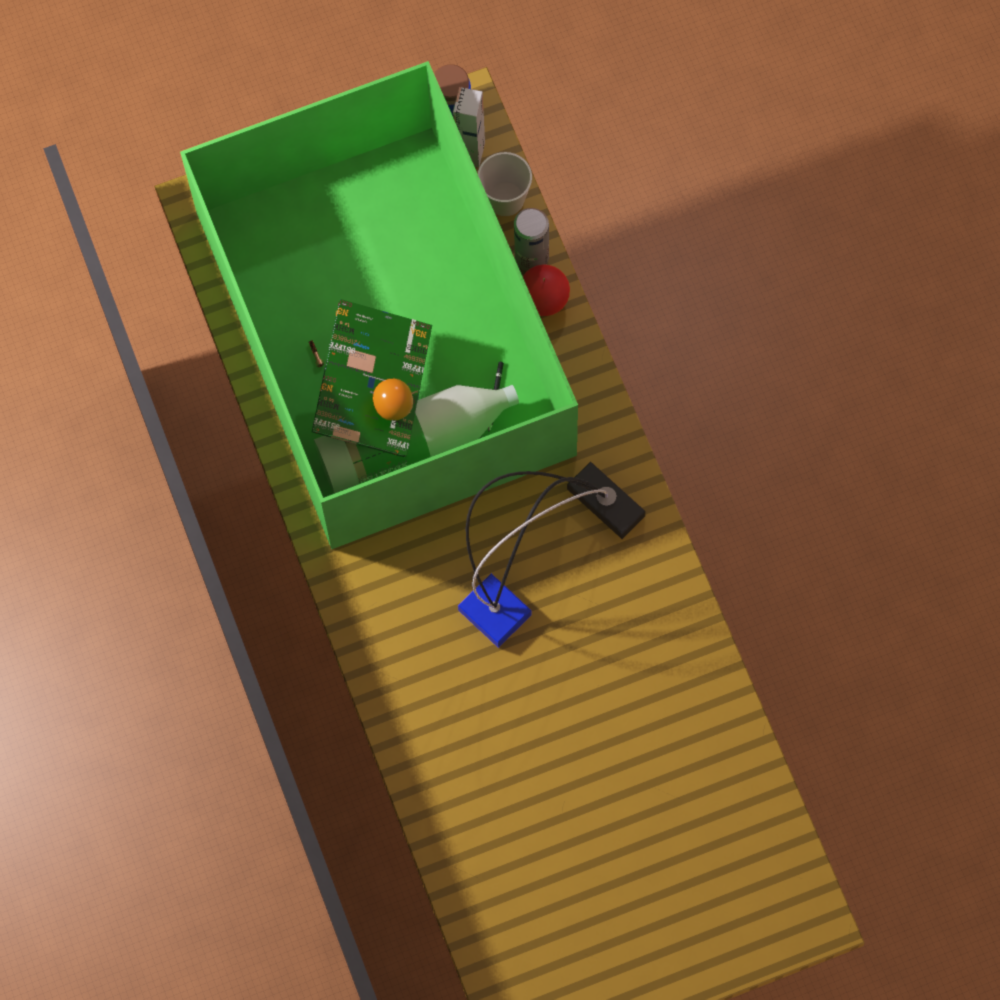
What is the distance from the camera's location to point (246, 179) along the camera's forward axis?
15.425 ft

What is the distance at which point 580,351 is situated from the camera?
15.304 ft

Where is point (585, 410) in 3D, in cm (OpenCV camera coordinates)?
(13.1, -13.7, 463.3)

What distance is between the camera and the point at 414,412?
4532 millimetres

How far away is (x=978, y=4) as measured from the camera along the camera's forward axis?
18.526ft

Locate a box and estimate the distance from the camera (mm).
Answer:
[470,122], 4620 mm

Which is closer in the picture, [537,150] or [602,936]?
[602,936]

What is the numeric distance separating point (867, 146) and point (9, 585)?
174.9 centimetres

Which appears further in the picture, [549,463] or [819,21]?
[819,21]

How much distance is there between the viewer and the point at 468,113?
180.98 inches

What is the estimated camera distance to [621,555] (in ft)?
14.952

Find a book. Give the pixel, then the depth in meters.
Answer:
(361, 368), 4.526 meters

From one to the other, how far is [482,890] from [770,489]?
4.015 ft

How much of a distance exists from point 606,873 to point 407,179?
114.7cm

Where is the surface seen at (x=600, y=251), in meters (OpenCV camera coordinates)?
(0.183, -0.452, 5.498)

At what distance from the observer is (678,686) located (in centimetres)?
449.0

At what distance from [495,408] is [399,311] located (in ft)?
0.803

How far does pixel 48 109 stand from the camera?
5.608 meters
